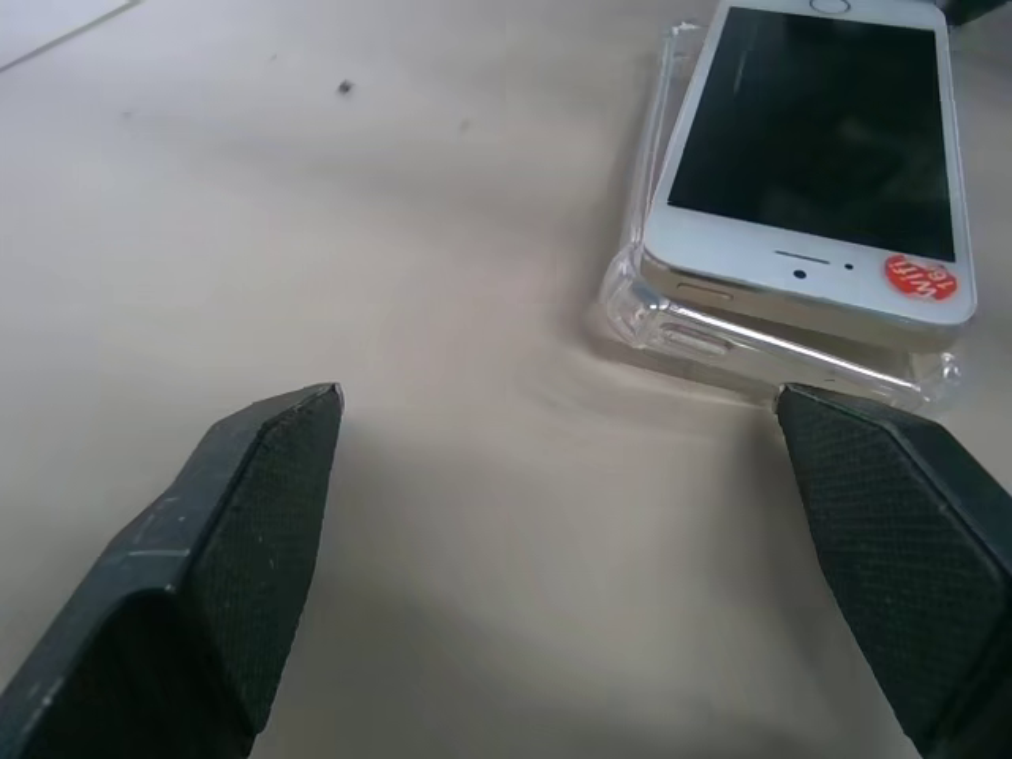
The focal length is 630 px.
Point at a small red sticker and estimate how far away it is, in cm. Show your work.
Pixel: (933, 283)
Edge pixels: (885, 270), (957, 289)
Span in the image = √((957 − 885)² + (289 − 270)²) = 74 px
Physical span ≈ 1.2 cm
Distance = focal length × physical span ÷ span in the image = 630 × 1.2 ÷ 74 = 10.2 cm
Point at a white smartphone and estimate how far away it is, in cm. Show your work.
Pixel: (810, 206)
Edge pixels: (661, 174), (960, 174)
Span in the image = 960 − 661 = 299 px
Physical span ≈ 5.8 cm
Distance = focal length × physical span ÷ span in the image = 630 × 5.8 ÷ 299 = 12.2 cm
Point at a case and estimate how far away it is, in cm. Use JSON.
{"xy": [732, 351], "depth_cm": 10.8}
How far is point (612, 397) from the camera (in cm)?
11.0
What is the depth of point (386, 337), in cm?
11.5
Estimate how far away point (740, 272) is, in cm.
10.3
